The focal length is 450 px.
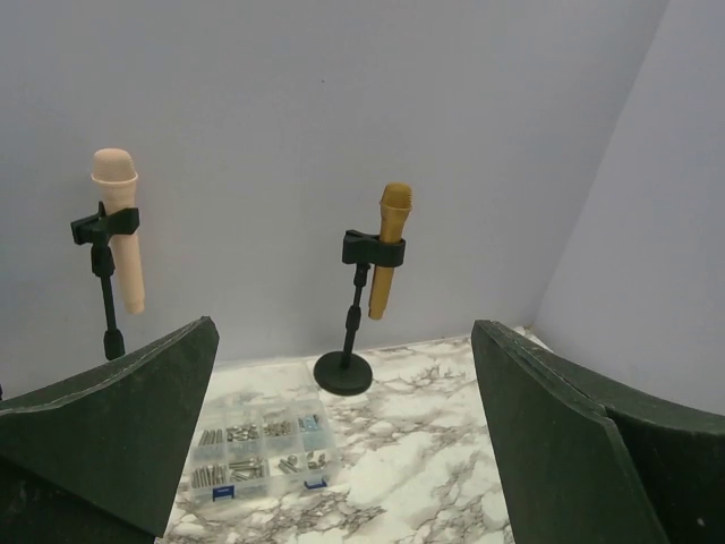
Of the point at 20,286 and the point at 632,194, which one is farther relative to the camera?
the point at 632,194

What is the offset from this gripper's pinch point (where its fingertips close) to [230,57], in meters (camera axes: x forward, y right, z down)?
(0.410, -0.165, -0.298)

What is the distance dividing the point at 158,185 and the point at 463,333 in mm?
711

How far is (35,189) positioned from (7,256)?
102 mm

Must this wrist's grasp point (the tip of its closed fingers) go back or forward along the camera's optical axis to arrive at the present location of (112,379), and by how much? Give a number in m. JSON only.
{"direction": "back", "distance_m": 0.056}

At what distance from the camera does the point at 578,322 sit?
1004 mm

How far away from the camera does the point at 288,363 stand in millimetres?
834

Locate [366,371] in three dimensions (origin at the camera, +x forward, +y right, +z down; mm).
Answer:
(830, 2, 175)

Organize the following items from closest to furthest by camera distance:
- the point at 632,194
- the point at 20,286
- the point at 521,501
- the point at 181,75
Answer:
the point at 521,501
the point at 181,75
the point at 20,286
the point at 632,194

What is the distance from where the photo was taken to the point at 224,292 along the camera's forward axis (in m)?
0.73

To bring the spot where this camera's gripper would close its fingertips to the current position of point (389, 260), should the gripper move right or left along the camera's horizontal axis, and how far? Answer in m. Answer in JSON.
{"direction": "right", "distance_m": 0.043}

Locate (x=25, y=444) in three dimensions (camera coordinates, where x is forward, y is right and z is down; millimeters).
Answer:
(65, -51, 25)

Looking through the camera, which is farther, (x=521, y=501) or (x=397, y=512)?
(x=397, y=512)

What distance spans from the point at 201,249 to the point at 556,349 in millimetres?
839

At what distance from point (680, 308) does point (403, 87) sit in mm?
639

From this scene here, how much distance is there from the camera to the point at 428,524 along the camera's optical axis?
1.962ft

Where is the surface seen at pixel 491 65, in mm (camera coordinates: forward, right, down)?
(710, 202, -342)

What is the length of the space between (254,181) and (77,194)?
22.7cm

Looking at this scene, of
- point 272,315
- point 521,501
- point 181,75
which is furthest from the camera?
point 272,315

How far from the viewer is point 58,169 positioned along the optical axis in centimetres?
54.4

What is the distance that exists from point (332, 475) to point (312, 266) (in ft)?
1.10

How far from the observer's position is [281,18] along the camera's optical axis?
0.56 meters

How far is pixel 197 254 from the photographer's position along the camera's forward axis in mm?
676

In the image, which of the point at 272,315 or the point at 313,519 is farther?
the point at 272,315

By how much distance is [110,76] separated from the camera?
51.9 cm

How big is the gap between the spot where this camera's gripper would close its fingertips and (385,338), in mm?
790

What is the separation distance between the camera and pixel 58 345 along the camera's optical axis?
65.9cm
